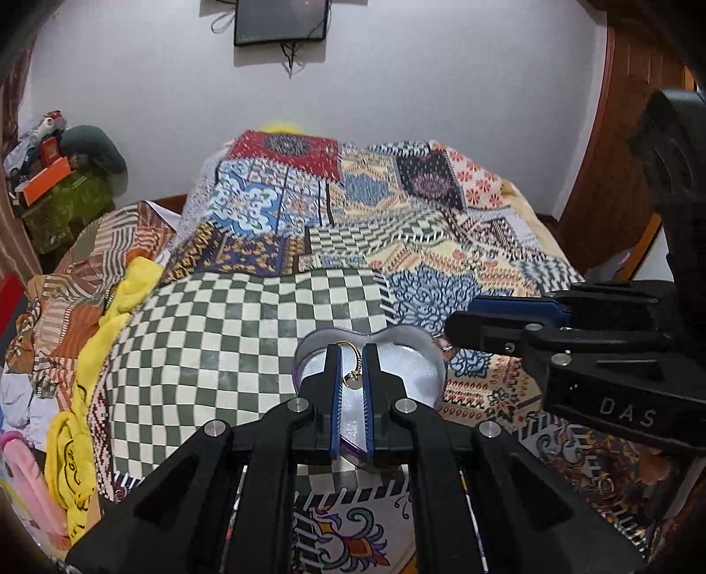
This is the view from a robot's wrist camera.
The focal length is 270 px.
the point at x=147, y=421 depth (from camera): 13 cm
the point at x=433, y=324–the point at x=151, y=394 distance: 24 cm
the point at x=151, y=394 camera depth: 14 cm
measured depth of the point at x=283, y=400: 17 cm
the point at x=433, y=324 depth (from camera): 23 cm
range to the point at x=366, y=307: 23 cm
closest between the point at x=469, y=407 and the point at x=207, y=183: The point at x=469, y=407
